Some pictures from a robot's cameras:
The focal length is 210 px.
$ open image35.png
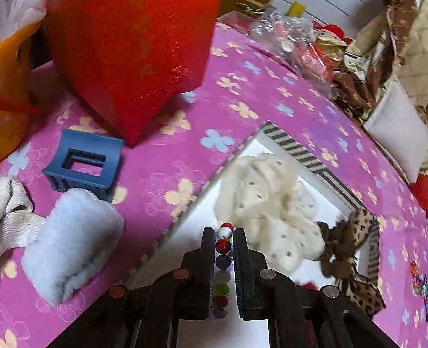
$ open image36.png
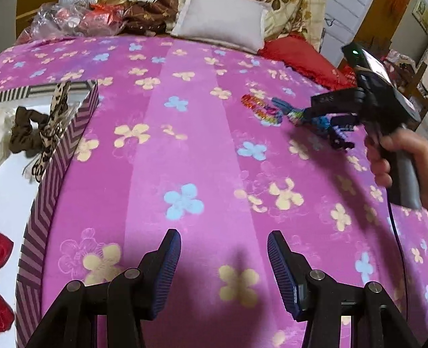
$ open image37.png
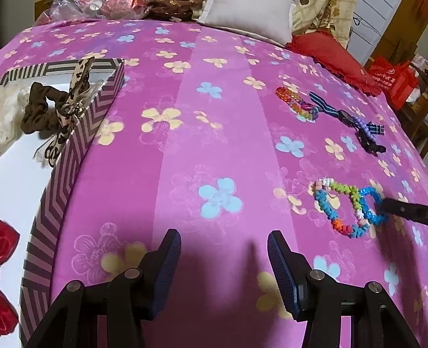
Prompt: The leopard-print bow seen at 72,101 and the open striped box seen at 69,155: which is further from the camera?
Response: The leopard-print bow.

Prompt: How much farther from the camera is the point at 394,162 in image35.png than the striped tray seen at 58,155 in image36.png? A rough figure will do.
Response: 49 cm.

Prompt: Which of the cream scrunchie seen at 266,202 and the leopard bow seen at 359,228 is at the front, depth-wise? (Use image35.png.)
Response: The cream scrunchie.

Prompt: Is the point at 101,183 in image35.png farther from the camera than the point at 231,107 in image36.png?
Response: No.

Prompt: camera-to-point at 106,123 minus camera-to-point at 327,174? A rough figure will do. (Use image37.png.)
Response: -3 cm.

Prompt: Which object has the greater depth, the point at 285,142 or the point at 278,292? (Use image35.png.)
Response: The point at 285,142.

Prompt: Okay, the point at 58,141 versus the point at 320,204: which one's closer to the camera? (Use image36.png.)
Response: The point at 58,141.

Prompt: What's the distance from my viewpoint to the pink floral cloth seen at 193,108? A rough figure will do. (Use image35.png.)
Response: 27 cm.

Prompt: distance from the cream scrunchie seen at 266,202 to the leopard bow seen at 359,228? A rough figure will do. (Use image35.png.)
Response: 15 cm.

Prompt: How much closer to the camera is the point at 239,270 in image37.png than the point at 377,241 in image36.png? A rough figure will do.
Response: 8 cm.

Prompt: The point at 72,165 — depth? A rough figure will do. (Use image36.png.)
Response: 18 cm.

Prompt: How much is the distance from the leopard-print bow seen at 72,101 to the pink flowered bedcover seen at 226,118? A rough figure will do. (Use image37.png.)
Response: 18 cm.

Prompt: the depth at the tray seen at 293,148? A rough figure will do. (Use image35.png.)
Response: 25 cm.

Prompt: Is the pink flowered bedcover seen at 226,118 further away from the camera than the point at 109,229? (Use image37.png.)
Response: Yes.

